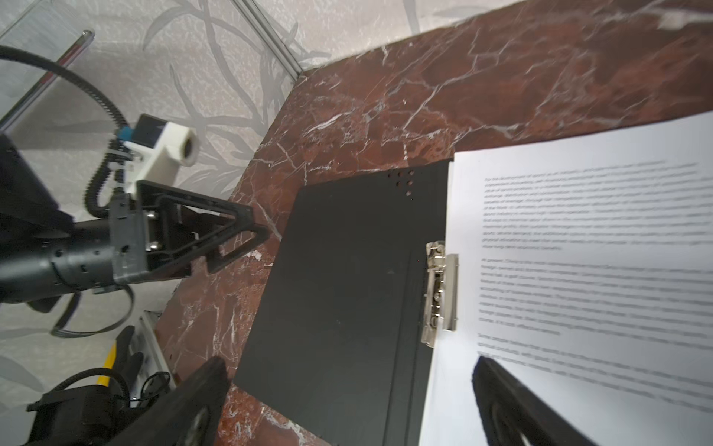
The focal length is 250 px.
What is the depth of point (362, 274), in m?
0.311
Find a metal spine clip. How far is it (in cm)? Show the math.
Location: (439, 309)
Endpoints: (425, 293), (456, 295)
Size in pixels = √((456 − 425)² + (295 − 293)²) = 31 px
Actual size ≈ 2.9 cm
Depth = focal length × actual size ÷ size in pixels = 250 × 2.9 ÷ 31 = 23.4 cm
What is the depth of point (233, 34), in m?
0.638
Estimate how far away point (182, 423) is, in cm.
7.0
